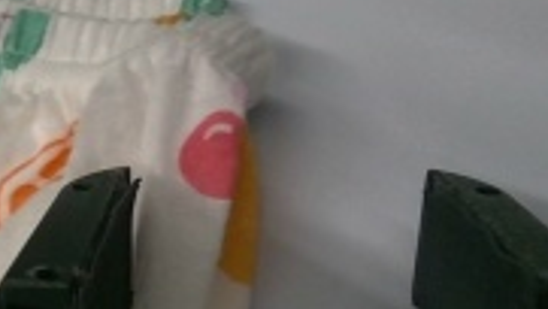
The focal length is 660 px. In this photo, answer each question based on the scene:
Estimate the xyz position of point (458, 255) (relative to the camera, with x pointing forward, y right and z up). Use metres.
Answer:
(0.083, 0.022, -0.013)

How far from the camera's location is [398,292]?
0.368ft

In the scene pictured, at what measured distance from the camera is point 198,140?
9.8 cm

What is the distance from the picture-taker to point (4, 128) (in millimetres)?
126

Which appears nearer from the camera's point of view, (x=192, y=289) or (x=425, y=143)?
(x=192, y=289)

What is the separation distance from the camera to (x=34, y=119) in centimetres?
12.7

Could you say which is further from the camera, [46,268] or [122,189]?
[122,189]

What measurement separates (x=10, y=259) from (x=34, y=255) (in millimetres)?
32

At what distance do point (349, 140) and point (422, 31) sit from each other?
1.08 inches

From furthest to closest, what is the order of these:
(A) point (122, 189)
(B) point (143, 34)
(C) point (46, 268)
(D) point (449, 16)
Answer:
(D) point (449, 16) > (B) point (143, 34) > (A) point (122, 189) > (C) point (46, 268)

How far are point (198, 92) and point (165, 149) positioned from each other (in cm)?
1.2

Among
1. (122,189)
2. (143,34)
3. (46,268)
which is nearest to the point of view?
(46,268)

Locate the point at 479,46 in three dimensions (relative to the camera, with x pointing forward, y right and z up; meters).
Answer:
(0.130, 0.039, 0.020)

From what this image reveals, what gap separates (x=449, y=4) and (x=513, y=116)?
0.092 feet

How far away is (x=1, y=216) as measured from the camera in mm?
113

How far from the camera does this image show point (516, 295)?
0.230 feet

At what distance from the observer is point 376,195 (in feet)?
0.397

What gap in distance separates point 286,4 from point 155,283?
0.078 meters

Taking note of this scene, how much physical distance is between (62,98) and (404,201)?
2.69 inches

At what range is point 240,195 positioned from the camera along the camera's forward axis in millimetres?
118

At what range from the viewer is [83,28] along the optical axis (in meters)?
0.134

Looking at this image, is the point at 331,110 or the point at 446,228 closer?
the point at 446,228

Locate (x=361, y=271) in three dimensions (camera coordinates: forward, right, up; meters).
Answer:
(0.115, 0.015, -0.020)
